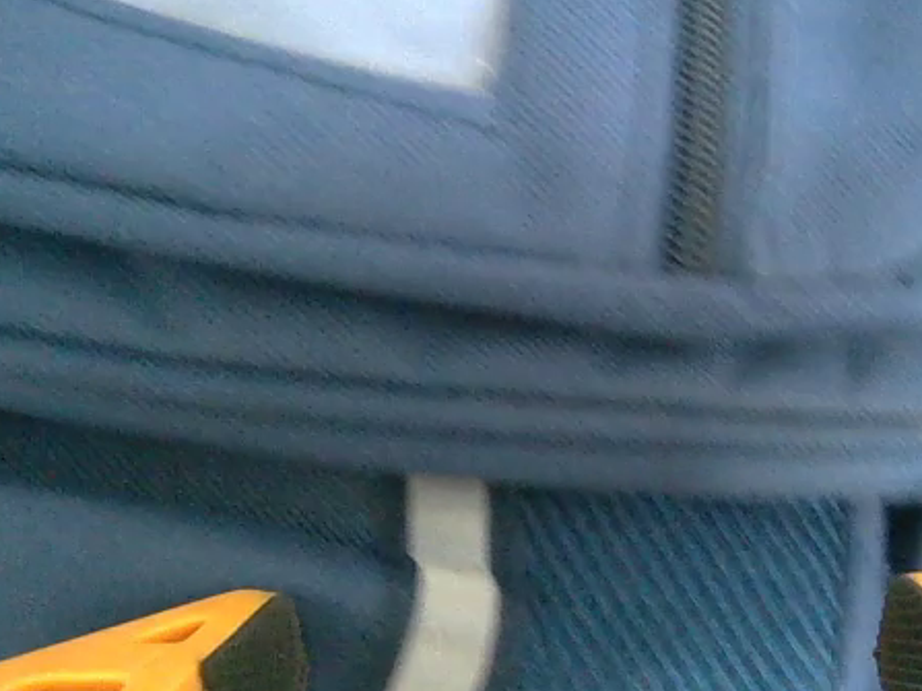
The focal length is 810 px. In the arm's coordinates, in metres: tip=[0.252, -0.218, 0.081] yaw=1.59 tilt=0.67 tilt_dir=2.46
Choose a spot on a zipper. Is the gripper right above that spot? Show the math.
Zipper: pixel (692, 232)
Spot straight below the gripper: (548, 596)
Error right in the image ≈ 0.013 m
Error up in the image ≈ 0.047 m
Image right, in the arm's axes = (cos(yaw), sin(yaw)) = (cos(1.59), sin(1.59)) = (-0.019, 1.000)
Image up, in the arm's axes = (-sin(yaw), cos(yaw)) = (-1.000, -0.019)
Move = error right × image right + error up × image up = 0.013 × (-0.019, 1.000) + 0.047 × (-1.000, -0.019) = (-0.047, 0.012) m
Target = tip + move = (0.252, -0.218) + (-0.047, 0.012) = (0.205, -0.206) m
Length of the move = √((-0.047)² + 0.012²) = 0.049 m
Lined up (within 0.02 m)? 0.049 ≥ 0.02, so no
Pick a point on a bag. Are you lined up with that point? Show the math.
Bag: pixel (751, 201)
Spot straight below the gripper: (548, 596)
Error right in the image ≈ 0.020 m
Error up in the image ≈ 0.051 m
Image right, in the arm's axes = (cos(yaw), sin(yaw)) = (cos(1.59), sin(1.59)) = (-0.019, 1.000)
Image up, in the arm's axes = (-sin(yaw), cos(yaw)) = (-1.000, -0.019)
Move = error right × image right + error up × image up = 0.020 × (-0.019, 1.000) + 0.051 × (-1.000, -0.019) = (-0.051, 0.019) m
Target = tip + move = (0.252, -0.218) + (-0.051, 0.019) = (0.201, -0.199) m
Length of the move = √((-0.051)² + 0.019²) = 0.054 m
Lined up (within 0.02 m)? 0.054 ≥ 0.02, so no
